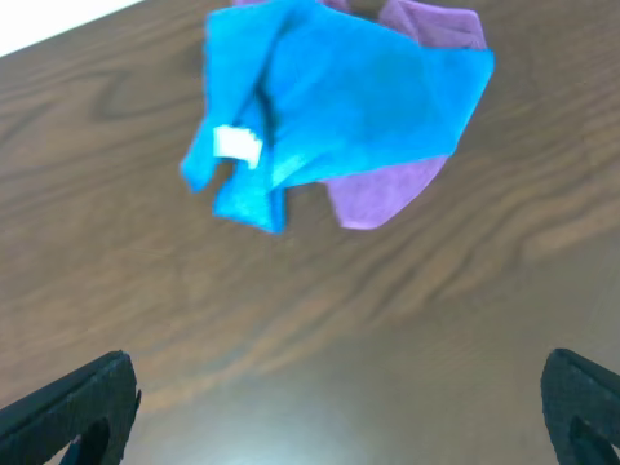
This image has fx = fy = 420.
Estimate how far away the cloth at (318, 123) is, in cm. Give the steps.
Real size ≈ 16.4 cm
Endpoints: (207, 91), (434, 157)
Size in the image = √((434 − 207)² + (157 − 91)²) = 236 px
Distance = focal length × real size ÷ size in the image = 420 × 16.4 ÷ 236 = 29.2 cm
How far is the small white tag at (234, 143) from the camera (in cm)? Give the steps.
Real size ≈ 3.3 cm
Endpoints: (214, 136), (259, 152)
Size in the image = √((259 − 214)² + (152 − 136)²) = 48 px
Distance = focal length × real size ÷ size in the image = 420 × 3.3 ÷ 48 = 28.9 cm
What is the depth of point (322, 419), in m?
0.305
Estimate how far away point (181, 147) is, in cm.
35.2
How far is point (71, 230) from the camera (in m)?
0.346
